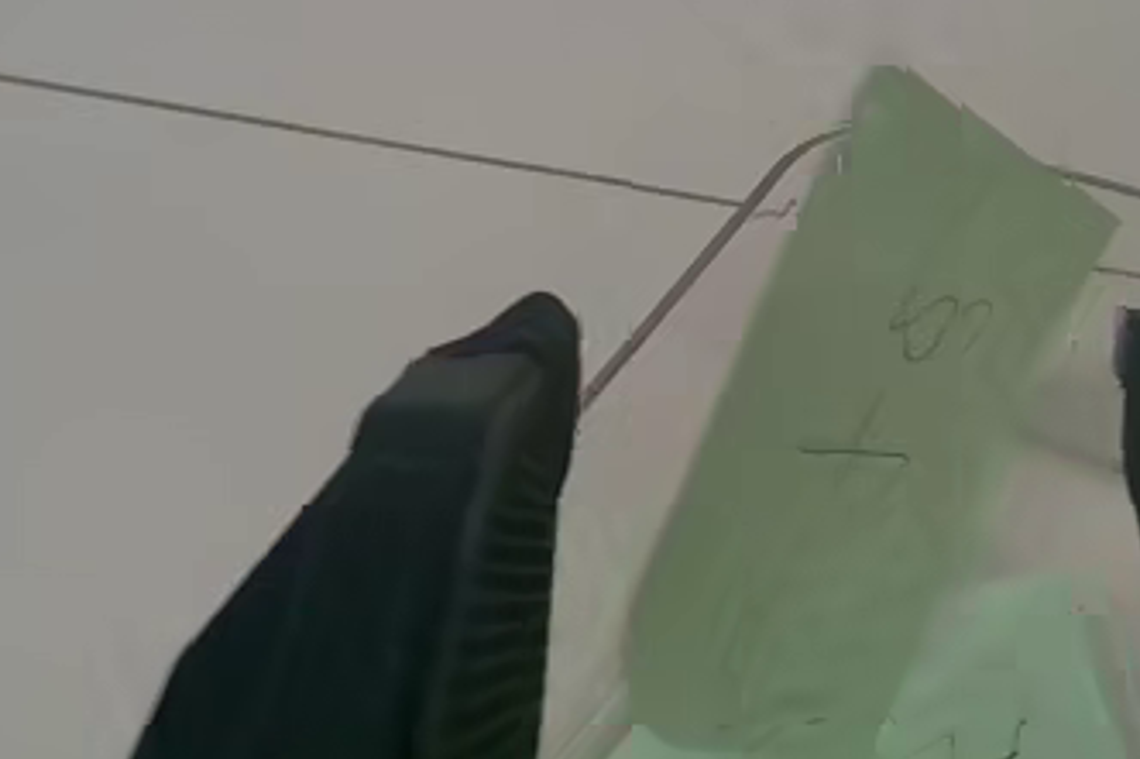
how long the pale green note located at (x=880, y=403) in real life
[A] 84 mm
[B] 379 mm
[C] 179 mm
[A]
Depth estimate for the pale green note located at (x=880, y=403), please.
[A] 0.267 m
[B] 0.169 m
[B]
